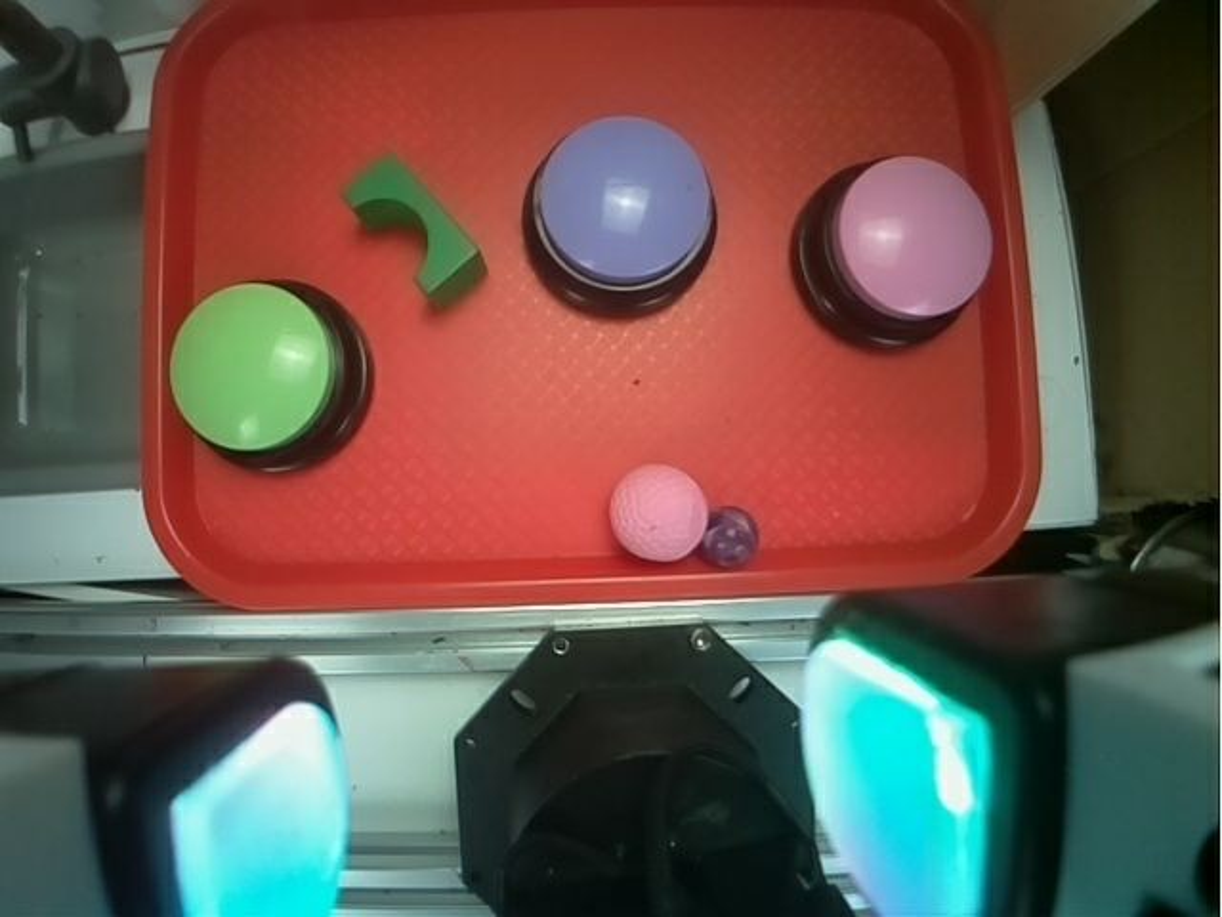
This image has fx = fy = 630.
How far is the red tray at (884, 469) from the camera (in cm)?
29.0
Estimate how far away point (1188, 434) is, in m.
0.260
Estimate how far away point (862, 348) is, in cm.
29.4
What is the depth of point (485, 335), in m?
0.290
